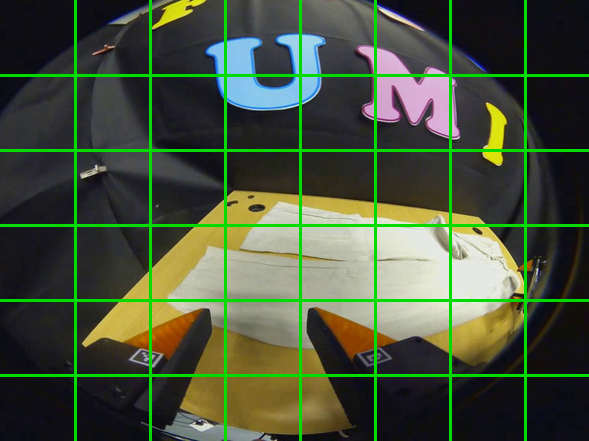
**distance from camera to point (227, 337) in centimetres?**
22.1cm

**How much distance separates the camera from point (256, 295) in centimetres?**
30.0cm

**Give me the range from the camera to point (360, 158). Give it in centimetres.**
52.9cm

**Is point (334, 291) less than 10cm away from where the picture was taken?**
nope

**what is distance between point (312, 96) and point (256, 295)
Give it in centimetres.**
53.0cm

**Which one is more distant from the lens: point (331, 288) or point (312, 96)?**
point (312, 96)

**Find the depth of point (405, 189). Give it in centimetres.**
57.1cm

